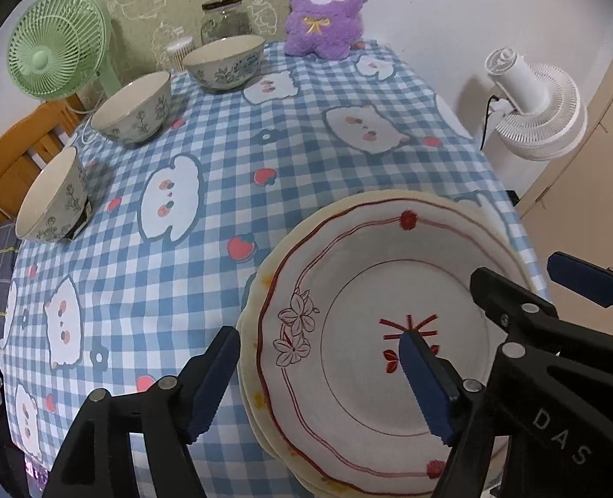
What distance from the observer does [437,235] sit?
0.523 feet

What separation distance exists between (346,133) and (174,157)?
0.664ft

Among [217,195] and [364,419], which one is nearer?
[364,419]

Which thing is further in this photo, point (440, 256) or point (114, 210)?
point (114, 210)

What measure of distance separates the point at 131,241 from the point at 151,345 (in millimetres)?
109

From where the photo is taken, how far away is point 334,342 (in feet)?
0.483

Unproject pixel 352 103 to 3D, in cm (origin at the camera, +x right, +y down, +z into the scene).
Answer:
(5.7, -19.0, 30.2)

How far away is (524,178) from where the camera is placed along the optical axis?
3.007 ft

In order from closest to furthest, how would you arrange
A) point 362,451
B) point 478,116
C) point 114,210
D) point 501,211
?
point 362,451, point 501,211, point 114,210, point 478,116

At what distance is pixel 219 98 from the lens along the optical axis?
1.080 ft

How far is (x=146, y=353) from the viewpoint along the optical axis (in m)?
0.174

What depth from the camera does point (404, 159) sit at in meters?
0.250

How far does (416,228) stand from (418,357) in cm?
9.5

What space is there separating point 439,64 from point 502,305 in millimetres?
686

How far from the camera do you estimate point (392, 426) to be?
121 mm

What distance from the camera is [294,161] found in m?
0.254

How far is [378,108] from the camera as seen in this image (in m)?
0.298

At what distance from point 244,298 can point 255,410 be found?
0.296ft

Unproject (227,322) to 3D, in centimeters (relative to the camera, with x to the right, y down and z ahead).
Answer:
(-5.9, 5.4, 18.5)

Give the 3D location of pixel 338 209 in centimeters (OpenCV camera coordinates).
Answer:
(2.0, -2.5, 16.7)

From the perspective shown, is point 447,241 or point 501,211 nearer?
point 447,241

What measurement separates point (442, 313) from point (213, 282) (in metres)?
0.170

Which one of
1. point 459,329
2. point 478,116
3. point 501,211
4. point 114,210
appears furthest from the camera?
point 478,116
